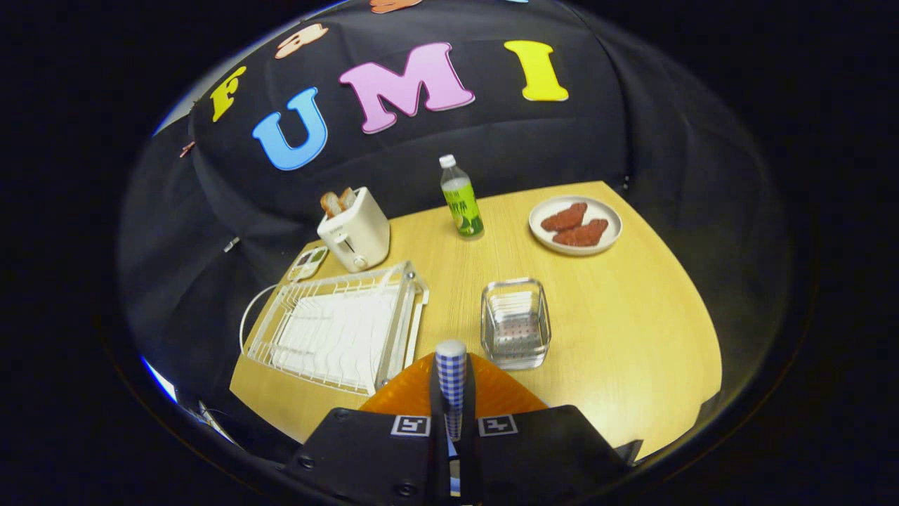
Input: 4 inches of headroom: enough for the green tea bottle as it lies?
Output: nope
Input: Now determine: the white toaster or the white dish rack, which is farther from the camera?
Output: the white toaster
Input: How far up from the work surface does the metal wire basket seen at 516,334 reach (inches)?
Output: 3.0 inches
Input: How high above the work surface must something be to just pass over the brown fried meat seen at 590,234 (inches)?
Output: 0.9 inches
